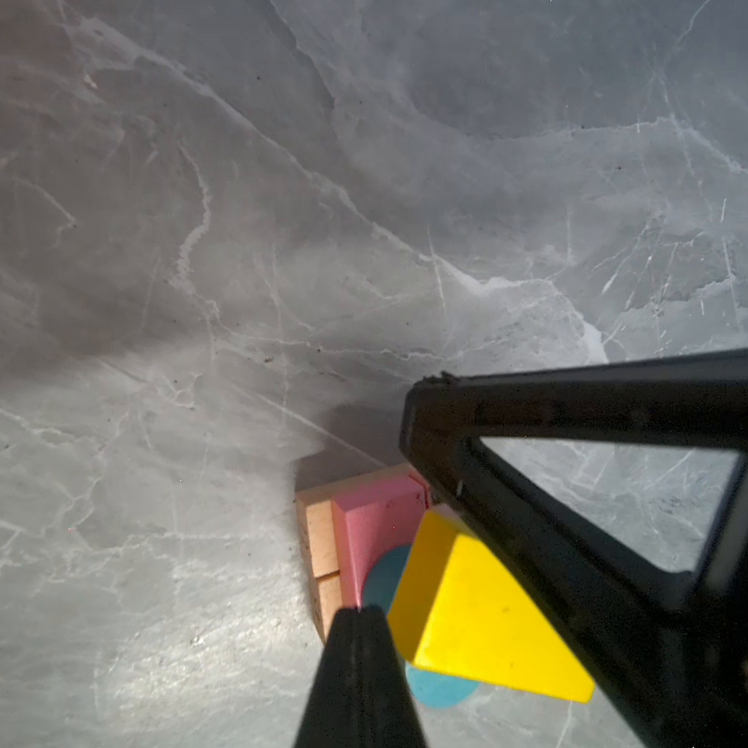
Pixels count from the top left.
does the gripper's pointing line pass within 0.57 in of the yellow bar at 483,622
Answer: No.
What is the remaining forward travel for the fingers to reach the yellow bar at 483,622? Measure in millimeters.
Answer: About 13 mm.
